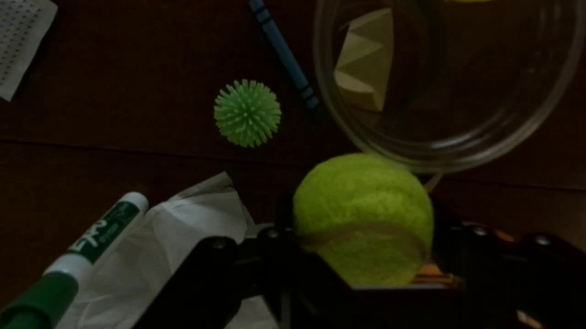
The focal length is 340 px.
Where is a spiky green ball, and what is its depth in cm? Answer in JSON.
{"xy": [247, 110], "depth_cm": 19.7}
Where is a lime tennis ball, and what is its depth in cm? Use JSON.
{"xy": [363, 211], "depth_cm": 13.0}
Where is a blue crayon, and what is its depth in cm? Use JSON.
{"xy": [290, 65], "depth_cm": 20.7}
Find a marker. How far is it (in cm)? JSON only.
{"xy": [35, 312], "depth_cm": 11.9}
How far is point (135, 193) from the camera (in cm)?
22.6
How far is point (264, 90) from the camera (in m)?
0.198
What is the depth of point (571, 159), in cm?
26.0
